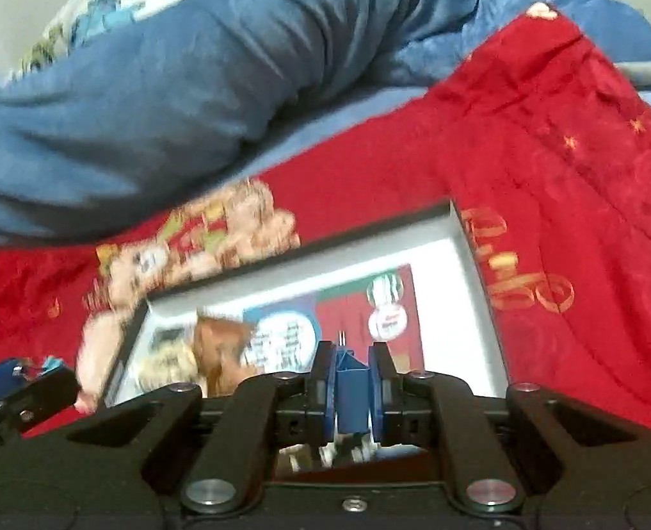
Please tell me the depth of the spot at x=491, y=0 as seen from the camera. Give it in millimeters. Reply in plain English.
686 mm.
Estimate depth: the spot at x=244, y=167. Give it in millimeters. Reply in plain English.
756 mm, roughly.
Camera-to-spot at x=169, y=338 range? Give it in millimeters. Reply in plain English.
Close to 448 mm.
